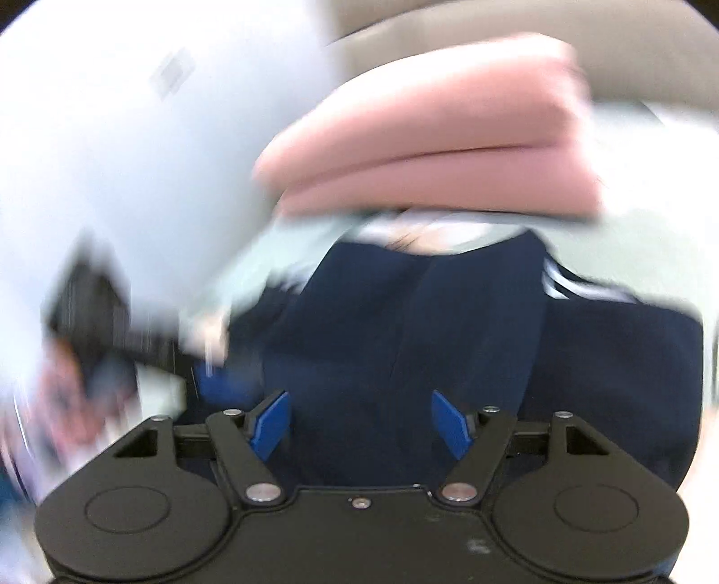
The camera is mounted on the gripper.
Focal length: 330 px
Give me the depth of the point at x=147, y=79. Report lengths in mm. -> 851 millimeters
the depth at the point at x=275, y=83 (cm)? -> 117.1 centimeters
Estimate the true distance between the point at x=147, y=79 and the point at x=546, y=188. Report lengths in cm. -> 141.9 centimeters
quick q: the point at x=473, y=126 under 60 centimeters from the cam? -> yes
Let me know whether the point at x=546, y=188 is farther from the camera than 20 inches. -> no
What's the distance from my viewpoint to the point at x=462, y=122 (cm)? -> 33.2 centimeters
